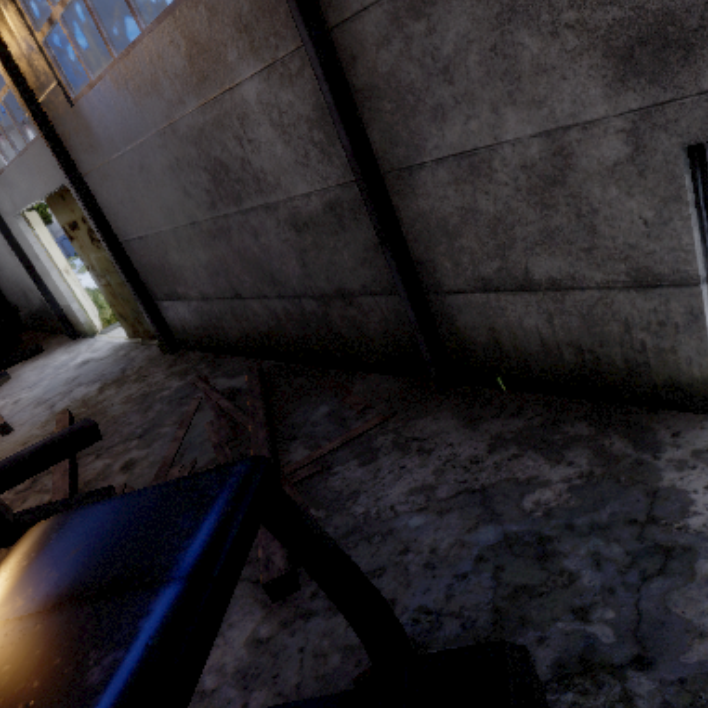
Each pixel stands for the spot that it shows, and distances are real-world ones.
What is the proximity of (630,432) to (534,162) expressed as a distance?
94.3 inches

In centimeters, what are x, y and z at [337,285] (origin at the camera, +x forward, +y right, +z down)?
(763, -19, -85)

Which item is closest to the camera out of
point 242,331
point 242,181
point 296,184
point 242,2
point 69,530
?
point 69,530

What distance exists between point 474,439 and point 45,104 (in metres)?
10.1

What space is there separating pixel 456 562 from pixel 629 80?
11.8ft

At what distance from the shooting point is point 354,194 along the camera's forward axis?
6493 mm

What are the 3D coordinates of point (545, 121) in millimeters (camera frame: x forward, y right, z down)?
(4490, 1460, -1744)

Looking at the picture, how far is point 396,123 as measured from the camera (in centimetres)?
555

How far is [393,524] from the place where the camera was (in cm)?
511

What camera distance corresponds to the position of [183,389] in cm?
1075

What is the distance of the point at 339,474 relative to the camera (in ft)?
20.3

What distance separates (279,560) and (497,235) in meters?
3.42

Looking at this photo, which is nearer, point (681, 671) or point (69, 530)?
point (69, 530)

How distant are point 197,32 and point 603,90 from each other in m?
4.85

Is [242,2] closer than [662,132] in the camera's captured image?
No

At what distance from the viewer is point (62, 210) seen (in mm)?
14595

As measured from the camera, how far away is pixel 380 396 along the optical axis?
743 cm

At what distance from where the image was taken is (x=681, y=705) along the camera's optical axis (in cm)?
290

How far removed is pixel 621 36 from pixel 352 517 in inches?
168

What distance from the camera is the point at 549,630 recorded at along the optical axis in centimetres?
358

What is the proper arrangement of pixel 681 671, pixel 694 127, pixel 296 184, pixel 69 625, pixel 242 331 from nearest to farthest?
pixel 69 625, pixel 681 671, pixel 694 127, pixel 296 184, pixel 242 331

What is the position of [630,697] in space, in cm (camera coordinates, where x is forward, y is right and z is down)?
(303, 149, 185)

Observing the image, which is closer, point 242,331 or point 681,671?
point 681,671
